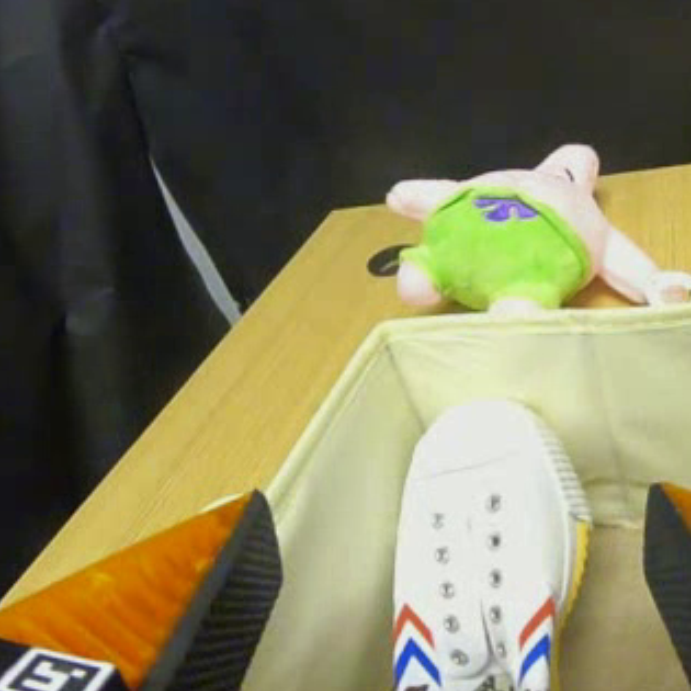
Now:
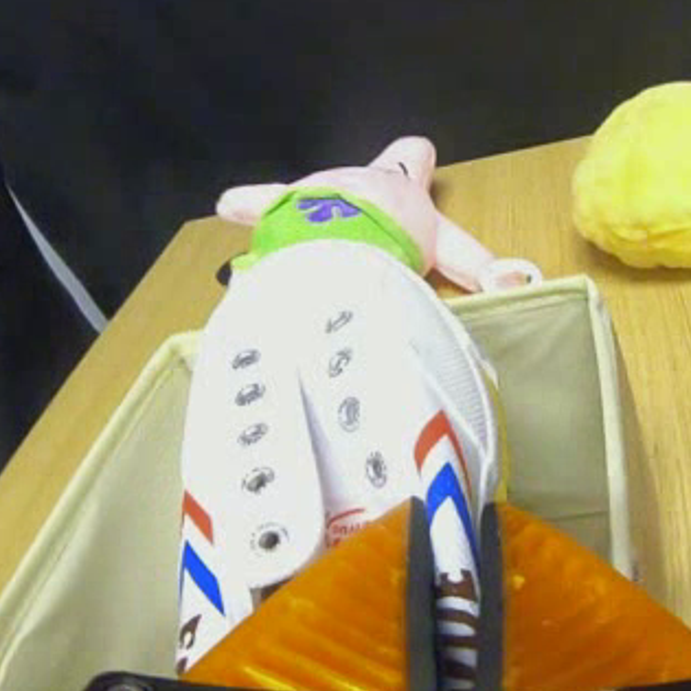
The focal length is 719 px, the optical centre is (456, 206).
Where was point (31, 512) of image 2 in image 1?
[156, 487]
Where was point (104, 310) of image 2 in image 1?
[237, 292]
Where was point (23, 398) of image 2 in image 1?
[148, 373]
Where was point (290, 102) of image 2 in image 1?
[438, 100]
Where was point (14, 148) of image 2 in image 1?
[158, 126]
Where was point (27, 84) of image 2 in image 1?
[179, 64]
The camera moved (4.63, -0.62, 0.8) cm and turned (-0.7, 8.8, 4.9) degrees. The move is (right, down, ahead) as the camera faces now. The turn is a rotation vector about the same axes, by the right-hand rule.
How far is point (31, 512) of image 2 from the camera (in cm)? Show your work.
In image 1: (156, 487)
Lens distortion: too large to triangulate
Estimated depth ≈ 43.3 cm
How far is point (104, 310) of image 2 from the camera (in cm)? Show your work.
In image 1: (237, 292)
Lens distortion: too large to triangulate
Estimated depth ≈ 105.8 cm
